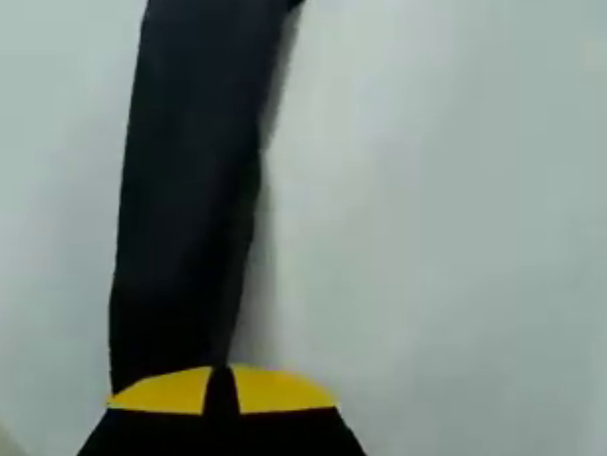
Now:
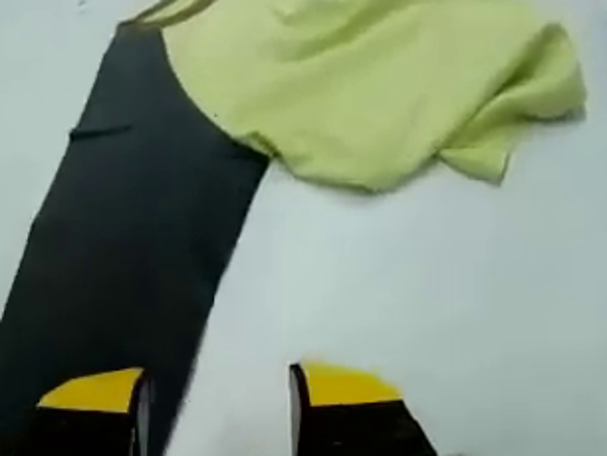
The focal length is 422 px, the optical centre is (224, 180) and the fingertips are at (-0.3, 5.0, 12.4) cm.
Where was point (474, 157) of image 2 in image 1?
out of view
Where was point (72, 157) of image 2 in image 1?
out of view
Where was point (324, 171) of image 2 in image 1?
out of view
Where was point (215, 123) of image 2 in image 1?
out of view
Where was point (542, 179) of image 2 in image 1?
out of view
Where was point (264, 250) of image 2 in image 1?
[360, 28]
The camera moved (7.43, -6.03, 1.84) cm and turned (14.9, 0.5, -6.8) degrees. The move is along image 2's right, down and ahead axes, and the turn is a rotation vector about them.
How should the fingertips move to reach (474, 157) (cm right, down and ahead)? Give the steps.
Same point in image 1: out of view, so can't triangulate
Depth by eye ≈ 21.5 cm
Right of the camera ≈ 14.7 cm
Down from the camera ≈ -1.3 cm
Offset = (right, down, depth) - fingertips = (14.7, -1.3, 21.5) - (-0.3, 5.0, 12.4) = (15.0, -6.3, 9.1) cm
If I closed now, would that point be between the fingertips? no
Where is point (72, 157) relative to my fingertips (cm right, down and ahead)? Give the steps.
Same point in image 1: out of view, so can't triangulate
Depth by eye ≈ 28.1 cm
Right of the camera ≈ -10.6 cm
Down from the camera ≈ -1.6 cm
Offset = (right, down, depth) - fingertips = (-10.6, -1.6, 28.1) - (-0.3, 5.0, 12.4) = (-10.3, -6.6, 15.7) cm
If I closed now, would that point be between the fingertips? no
